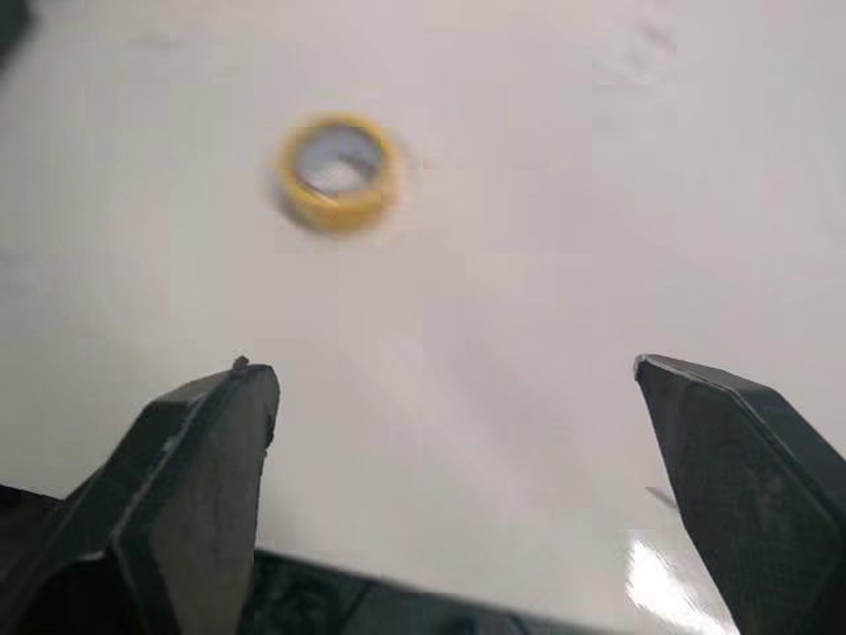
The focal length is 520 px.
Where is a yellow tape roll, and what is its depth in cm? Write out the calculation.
Position in the image: (336, 168)
Edge pixels: (278, 172), (394, 172)
Size in pixels = 394 - 278 = 116 px
Physical size ≈ 4.5 cm
Depth = focal length × physical size / size in pixels = 520 × 4.5 / 116 = 20.2 cm
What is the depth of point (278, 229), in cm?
21.1
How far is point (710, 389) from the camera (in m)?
0.08
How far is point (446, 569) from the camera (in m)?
0.17
